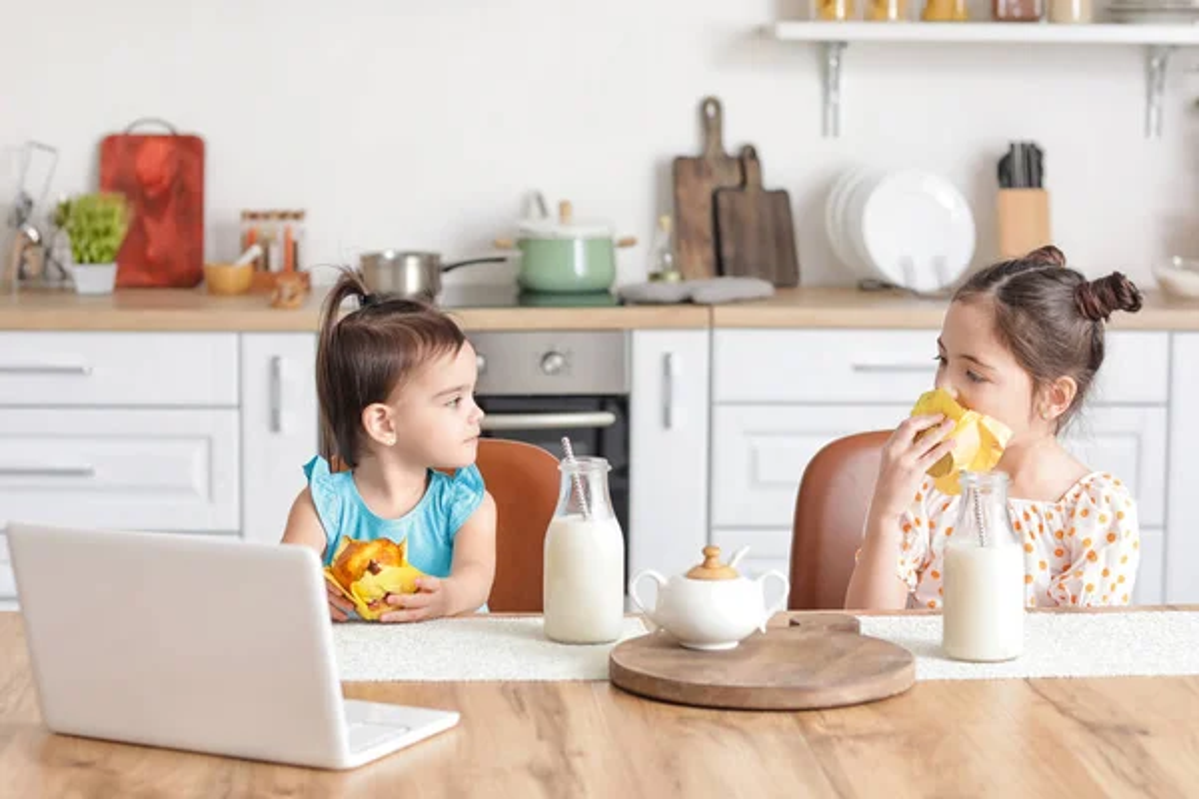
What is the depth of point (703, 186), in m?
4.207
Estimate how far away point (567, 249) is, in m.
3.953
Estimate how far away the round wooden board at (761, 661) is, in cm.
164.0
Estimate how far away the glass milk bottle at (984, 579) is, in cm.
174.9
